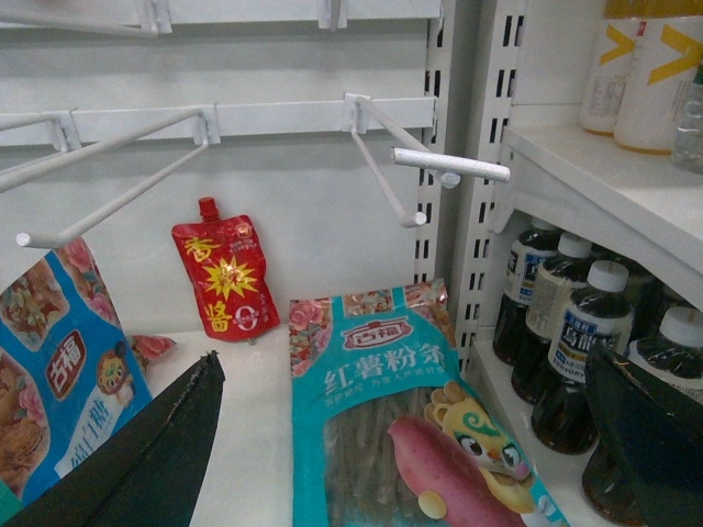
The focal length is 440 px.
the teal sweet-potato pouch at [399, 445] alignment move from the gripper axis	right by 2.3 cm; down by 22.7 cm
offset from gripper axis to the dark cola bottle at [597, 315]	right by 19.9 cm; down by 15.5 cm
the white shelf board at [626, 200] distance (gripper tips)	25.8 cm
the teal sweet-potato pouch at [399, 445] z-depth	35.1 cm
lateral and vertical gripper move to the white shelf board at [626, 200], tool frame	right by 16.6 cm; down by 3.3 cm
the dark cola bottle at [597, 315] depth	38.1 cm
